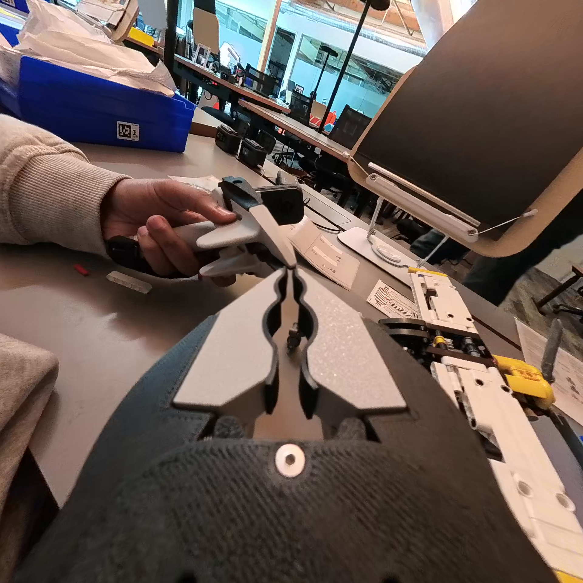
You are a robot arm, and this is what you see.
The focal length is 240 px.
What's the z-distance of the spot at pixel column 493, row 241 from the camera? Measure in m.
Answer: Approx. 0.393 m.
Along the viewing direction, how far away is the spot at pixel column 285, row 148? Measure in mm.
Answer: Approx. 3562 mm.
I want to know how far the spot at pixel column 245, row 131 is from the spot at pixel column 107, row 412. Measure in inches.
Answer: Approx. 31.1 in.
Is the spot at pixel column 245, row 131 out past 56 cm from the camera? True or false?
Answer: True.
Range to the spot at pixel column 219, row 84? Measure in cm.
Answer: Approx. 219.2 cm.
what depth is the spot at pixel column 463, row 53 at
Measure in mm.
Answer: Approx. 422 mm.
